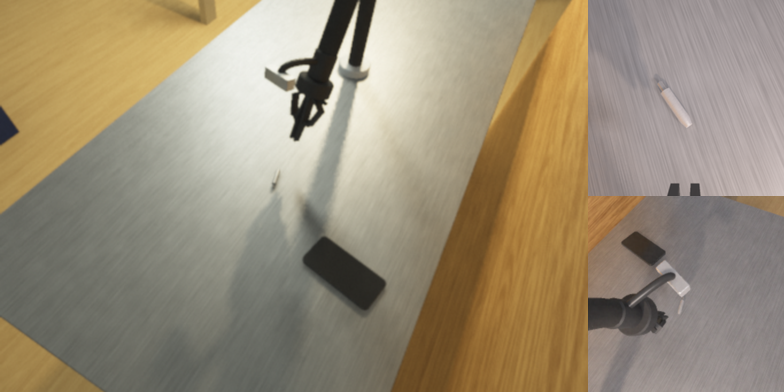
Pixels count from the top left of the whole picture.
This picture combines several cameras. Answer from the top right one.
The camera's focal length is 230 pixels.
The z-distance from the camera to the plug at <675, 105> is 21 cm.
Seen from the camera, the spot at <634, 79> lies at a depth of 23 cm.
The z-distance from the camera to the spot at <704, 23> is 24 cm.
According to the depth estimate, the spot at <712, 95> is 22 cm from the camera.
